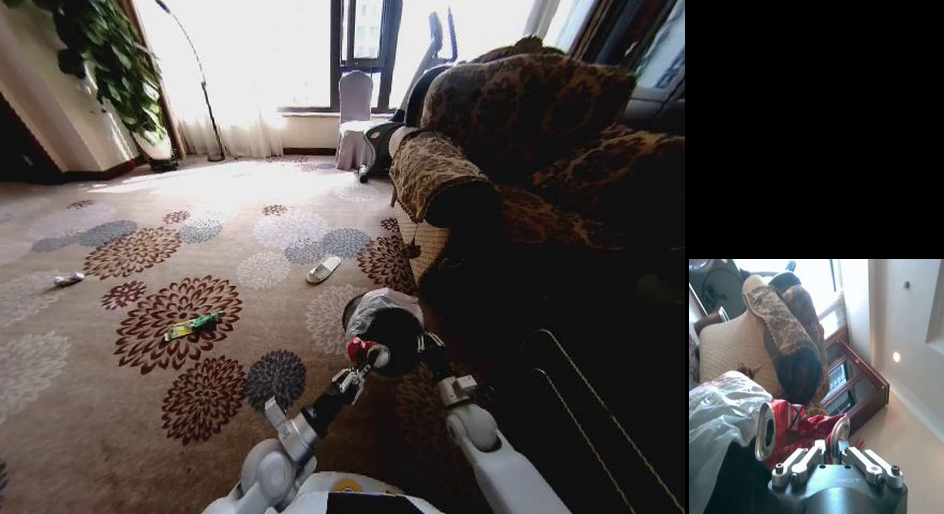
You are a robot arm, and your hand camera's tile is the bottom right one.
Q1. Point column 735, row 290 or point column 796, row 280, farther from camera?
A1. point column 735, row 290

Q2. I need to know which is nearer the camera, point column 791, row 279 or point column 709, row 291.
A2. point column 791, row 279

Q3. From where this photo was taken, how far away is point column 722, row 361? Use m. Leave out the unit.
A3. 1.01

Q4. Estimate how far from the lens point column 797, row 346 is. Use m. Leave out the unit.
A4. 0.74

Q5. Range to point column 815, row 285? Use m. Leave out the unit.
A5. 3.56

